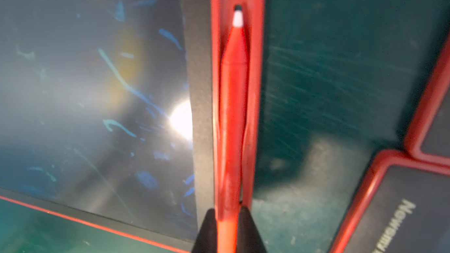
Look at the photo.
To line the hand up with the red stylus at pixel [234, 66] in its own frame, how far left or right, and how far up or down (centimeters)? 0.1 left and 6.5 up
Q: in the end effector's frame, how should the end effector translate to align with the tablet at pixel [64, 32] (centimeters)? 6.9 left and 7.1 up
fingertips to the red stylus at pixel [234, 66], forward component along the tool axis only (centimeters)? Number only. 0.5
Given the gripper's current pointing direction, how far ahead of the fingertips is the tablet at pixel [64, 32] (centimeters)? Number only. 2.8
